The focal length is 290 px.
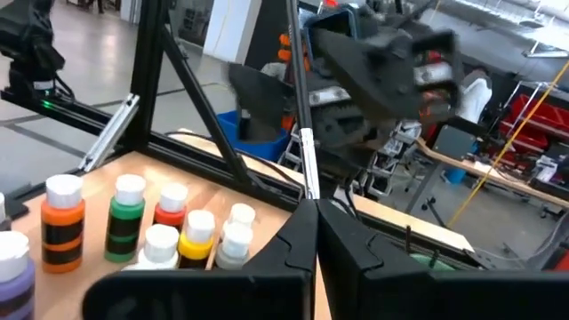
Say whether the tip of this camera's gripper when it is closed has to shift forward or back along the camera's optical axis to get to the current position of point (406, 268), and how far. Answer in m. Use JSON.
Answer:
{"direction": "back", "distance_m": 0.052}

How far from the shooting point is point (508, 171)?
217.4cm

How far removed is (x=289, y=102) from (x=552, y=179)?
9.074ft

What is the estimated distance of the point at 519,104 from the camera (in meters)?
3.821

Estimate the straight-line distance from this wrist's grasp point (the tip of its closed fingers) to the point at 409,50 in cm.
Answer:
13.4

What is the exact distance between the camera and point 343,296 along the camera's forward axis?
7.0cm

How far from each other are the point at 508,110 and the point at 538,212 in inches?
58.76

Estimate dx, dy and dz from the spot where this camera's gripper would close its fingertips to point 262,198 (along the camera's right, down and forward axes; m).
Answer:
(-0.052, 0.049, 0.419)

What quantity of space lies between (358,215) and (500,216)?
373.9cm

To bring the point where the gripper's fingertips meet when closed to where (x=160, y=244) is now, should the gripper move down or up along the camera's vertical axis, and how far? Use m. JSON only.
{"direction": "down", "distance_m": 0.049}

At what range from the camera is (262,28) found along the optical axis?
4092 millimetres

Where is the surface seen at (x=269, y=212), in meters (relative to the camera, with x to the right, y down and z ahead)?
(-0.028, 0.088, 0.509)

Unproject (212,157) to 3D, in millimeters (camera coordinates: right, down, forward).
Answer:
(-144, -8, 571)

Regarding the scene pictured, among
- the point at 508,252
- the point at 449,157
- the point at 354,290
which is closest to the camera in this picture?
the point at 354,290

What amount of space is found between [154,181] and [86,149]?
1904 millimetres

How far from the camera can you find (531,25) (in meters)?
3.816

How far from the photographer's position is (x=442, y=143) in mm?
1885

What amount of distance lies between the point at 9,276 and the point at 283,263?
234 mm

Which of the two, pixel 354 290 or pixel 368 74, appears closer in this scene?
pixel 354 290

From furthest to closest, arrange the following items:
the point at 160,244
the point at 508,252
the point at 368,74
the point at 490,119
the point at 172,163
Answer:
the point at 490,119 → the point at 508,252 → the point at 172,163 → the point at 160,244 → the point at 368,74

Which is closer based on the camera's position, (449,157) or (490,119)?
(449,157)

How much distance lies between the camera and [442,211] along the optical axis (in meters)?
3.010

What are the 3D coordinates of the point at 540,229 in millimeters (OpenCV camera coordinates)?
(3017, 803, 3378)

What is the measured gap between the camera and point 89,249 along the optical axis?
32.2cm

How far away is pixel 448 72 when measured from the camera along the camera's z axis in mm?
181

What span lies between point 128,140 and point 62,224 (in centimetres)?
29.2

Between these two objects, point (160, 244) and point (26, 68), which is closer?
point (160, 244)
